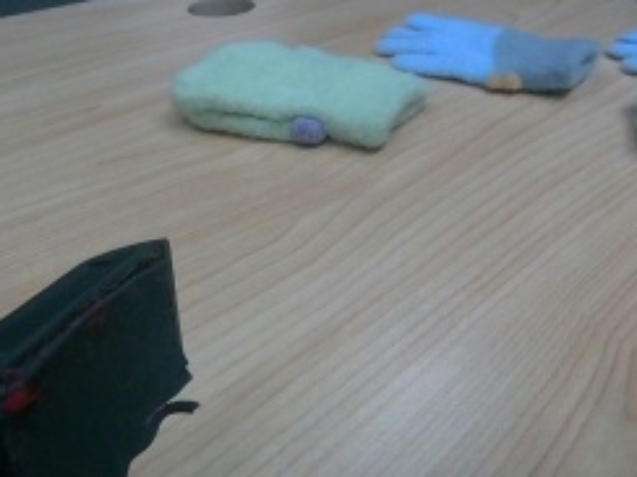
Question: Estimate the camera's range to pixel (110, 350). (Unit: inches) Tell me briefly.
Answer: It's about 3.0 inches away.

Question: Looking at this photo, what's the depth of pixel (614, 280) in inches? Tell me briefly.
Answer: It's 7.0 inches away.

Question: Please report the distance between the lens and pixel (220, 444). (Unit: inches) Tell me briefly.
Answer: Around 5.7 inches.

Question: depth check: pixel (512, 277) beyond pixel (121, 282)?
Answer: yes

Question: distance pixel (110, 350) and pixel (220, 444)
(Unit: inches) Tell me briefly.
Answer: The distance is about 3.1 inches.

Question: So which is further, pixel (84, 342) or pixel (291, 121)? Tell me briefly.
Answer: Probably pixel (291, 121).

